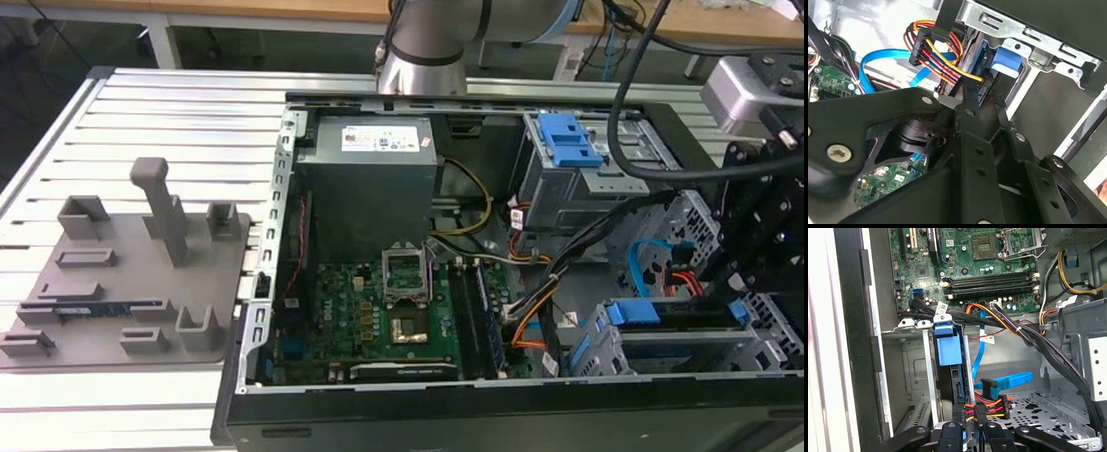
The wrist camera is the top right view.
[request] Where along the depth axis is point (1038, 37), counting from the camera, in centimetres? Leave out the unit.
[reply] 14
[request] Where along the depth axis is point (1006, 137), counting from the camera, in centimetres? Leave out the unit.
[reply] 12
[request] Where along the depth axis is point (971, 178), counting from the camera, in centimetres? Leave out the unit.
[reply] 8
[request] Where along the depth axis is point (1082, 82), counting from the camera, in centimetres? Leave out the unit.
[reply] 16
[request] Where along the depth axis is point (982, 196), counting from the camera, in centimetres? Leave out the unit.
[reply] 7
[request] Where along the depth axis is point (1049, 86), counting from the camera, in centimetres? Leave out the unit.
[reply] 27
